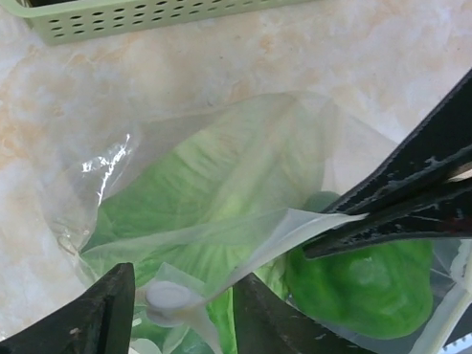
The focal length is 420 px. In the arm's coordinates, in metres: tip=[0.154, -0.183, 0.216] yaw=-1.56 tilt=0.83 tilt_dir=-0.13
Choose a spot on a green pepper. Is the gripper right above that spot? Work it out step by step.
Green pepper: pixel (360, 290)
Where the gripper would land: (179, 277)
Error right in the picture ≈ 0.089 m
Error up in the picture ≈ -0.012 m
Picture right, in the arm's axes = (cos(yaw), sin(yaw)) = (cos(-1.56), sin(-1.56)) = (0.011, -1.000)
Picture up, in the arm's axes = (-sin(yaw), cos(yaw)) = (1.000, 0.011)
Move = error right · picture right + error up · picture up = 0.089 · (0.011, -1.000) + (-0.012) · (1.000, 0.011) = (-0.011, -0.089) m
New position = tip + move = (0.154, -0.183) + (-0.011, -0.089) = (0.143, -0.272) m
Length of the move = √((-0.011)² + (-0.089)²) = 0.090 m
Lined up (within 0.02 m)? 0.090 ≥ 0.02, so no
